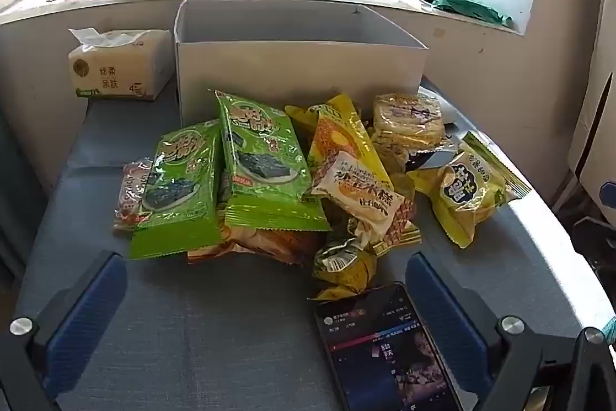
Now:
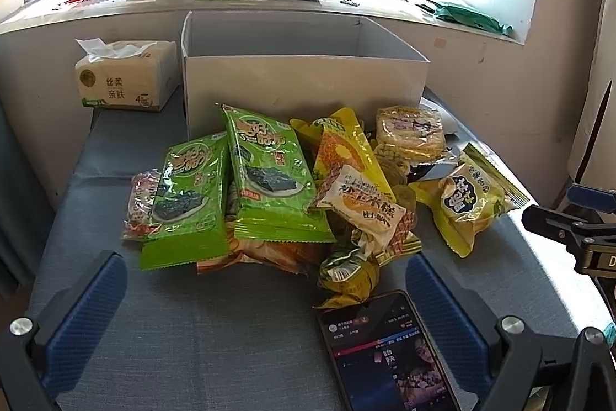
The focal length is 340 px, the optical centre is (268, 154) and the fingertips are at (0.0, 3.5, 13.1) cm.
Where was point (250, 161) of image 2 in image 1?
[242, 147]
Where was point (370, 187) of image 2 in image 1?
[367, 174]
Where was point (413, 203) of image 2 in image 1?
[412, 191]
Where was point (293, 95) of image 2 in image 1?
[288, 82]
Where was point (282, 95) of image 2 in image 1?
[277, 82]
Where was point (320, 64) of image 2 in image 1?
[316, 51]
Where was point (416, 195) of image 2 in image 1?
[415, 184]
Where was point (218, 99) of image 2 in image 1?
[211, 85]
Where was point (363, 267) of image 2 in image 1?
[360, 257]
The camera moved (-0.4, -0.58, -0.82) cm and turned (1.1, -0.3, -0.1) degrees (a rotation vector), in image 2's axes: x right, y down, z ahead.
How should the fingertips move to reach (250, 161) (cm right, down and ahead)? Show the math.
Match in image 1: (242, 147)
Lens distortion: small
With the camera's turn undone = (242, 147) rotated by (-1.1, 0.3, 0.1) degrees = (244, 153)
Shift in y = 153 - 161 = -8 px, too small to triangulate
Depth by eye ≈ 25.6 cm
Right of the camera = (x - centre x) × depth / focal length = (250 - 268) × 25.6 / 340 = -1.4 cm
Down from the camera = (y - centre y) × depth / focal length = (161 - 154) × 25.6 / 340 = 0.5 cm
From the fingertips = (right, down, depth) - fingertips = (-1.4, 0.5, 25.6) - (0.0, 3.5, 13.1) = (-1.4, -3.0, 12.5) cm
Between the fingers? no
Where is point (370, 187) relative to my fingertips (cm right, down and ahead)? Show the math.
Match in image 1: (367, 174)
Lens distortion: small
With the camera's turn undone = (367, 174) rotated by (-1.1, 0.3, 0.1) degrees = (369, 181)
Shift in y = 181 - 187 = -6 px, too small to triangulate
Depth by eye ≈ 25.7 cm
Right of the camera ≈ 8.0 cm
Down from the camera ≈ 2.6 cm
From the fingertips = (right, down, depth) - fingertips = (8.0, 2.6, 25.7) - (0.0, 3.5, 13.1) = (8.0, -0.9, 12.6) cm
Between the fingers? no
